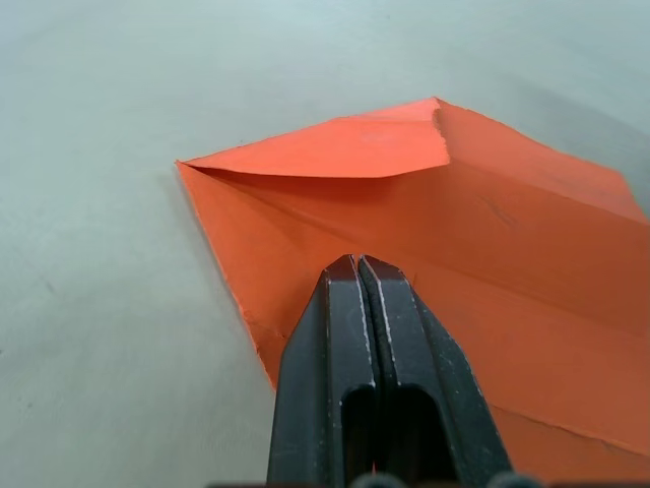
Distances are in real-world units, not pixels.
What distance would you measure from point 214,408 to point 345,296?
0.129 feet

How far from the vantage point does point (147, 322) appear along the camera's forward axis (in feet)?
0.310

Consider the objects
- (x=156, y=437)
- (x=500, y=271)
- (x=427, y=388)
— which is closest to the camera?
(x=427, y=388)

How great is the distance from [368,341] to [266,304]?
35 mm

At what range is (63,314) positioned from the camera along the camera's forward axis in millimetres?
93

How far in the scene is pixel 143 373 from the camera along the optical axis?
0.290 feet

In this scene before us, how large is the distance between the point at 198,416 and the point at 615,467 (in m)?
0.093

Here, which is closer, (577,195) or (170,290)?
(170,290)

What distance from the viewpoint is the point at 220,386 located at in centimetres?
8.5

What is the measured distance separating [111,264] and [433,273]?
0.088 meters

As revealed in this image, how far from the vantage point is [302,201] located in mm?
110

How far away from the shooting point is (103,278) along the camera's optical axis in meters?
0.099

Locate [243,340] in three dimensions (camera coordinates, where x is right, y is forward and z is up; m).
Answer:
(-0.018, 0.087, -0.021)

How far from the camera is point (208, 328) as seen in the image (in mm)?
91

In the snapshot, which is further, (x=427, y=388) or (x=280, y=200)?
(x=280, y=200)

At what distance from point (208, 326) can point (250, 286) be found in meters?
0.013

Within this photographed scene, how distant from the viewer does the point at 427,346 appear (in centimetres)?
6.3

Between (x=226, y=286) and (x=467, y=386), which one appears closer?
(x=467, y=386)

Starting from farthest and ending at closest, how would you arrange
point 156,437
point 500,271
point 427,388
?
point 500,271, point 156,437, point 427,388

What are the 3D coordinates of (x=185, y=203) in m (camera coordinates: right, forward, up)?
(-0.040, 0.114, 0.011)

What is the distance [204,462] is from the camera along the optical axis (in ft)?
0.269

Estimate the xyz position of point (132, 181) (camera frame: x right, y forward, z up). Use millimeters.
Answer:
(-56, 116, 18)
